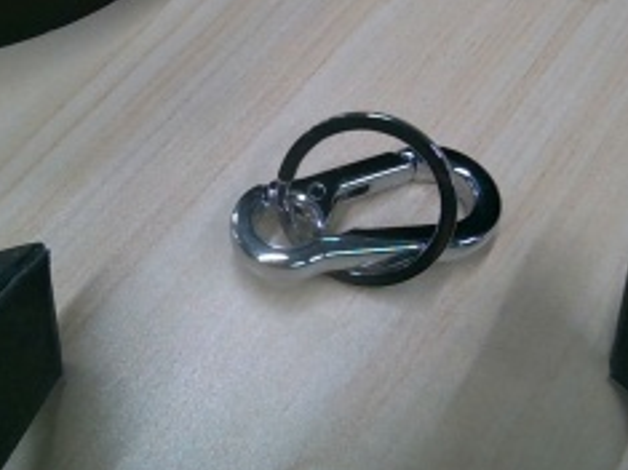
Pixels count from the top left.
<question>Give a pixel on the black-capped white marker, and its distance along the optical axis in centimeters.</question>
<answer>no black-capped white marker in this image</answer>
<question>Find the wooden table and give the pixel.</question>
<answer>column 567, row 68</answer>
